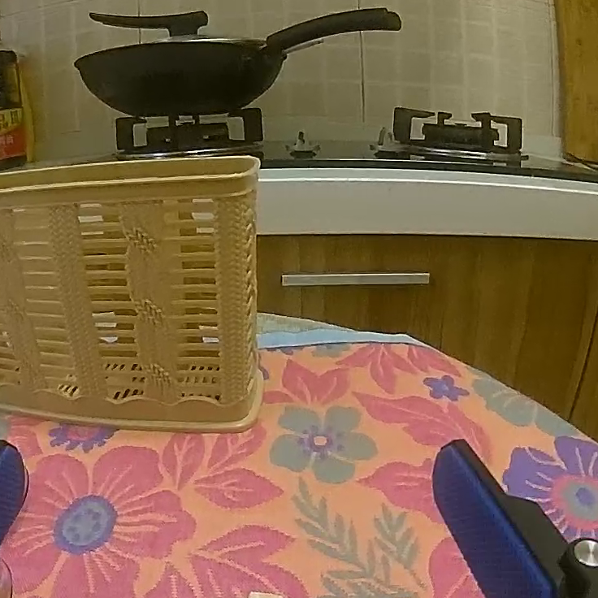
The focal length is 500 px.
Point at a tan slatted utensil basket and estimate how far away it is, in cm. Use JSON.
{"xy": [114, 294], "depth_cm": 25.8}
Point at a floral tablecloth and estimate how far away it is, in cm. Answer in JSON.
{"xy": [342, 457], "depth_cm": 25.9}
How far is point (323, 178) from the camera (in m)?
0.440
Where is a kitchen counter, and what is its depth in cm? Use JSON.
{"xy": [481, 189], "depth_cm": 41.7}
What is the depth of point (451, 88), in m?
0.909
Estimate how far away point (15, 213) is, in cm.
24.5
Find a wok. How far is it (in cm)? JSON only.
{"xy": [187, 68], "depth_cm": 58.5}
